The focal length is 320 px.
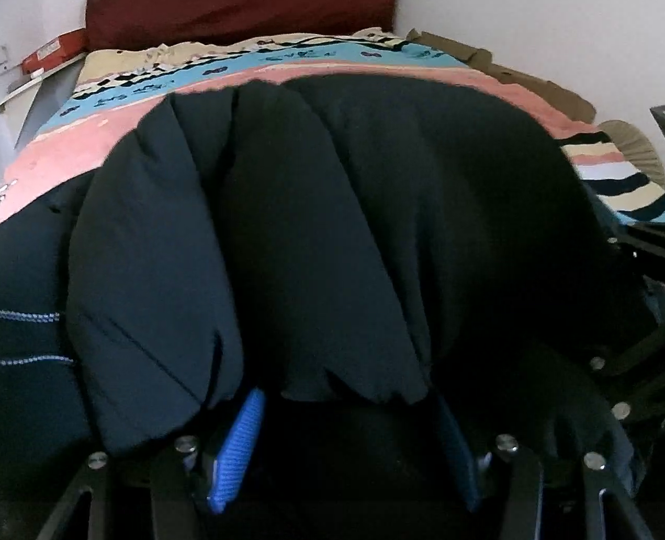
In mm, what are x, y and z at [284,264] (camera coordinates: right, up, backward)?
(-15, 2, -97)

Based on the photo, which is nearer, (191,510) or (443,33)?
(191,510)

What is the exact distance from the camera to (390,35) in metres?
1.199

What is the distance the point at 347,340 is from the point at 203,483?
5.8cm

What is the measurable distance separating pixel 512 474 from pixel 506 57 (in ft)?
4.179

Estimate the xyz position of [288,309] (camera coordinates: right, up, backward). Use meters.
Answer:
(-0.013, -0.012, -0.096)

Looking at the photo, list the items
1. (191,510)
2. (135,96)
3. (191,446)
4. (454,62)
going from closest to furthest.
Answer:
(191,510)
(191,446)
(135,96)
(454,62)

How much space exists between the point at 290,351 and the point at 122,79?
126.6cm

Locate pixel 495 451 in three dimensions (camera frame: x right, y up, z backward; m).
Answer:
(0.042, -0.046, -0.065)

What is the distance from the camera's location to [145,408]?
79mm

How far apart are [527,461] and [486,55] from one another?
4.325 feet

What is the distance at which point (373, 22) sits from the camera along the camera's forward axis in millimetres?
1258

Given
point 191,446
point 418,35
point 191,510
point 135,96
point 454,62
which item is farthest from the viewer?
point 418,35

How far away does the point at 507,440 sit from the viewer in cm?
6.7

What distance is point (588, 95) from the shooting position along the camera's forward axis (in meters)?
0.611

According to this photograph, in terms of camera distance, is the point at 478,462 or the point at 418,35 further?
the point at 418,35

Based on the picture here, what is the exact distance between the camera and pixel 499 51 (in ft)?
2.808

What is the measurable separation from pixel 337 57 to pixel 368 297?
1093 mm

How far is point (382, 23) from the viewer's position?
4.187 feet

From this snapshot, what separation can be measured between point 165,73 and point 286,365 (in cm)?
115.9

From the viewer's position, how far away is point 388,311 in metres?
0.097

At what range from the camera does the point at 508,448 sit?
2.53 inches

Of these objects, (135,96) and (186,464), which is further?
(135,96)
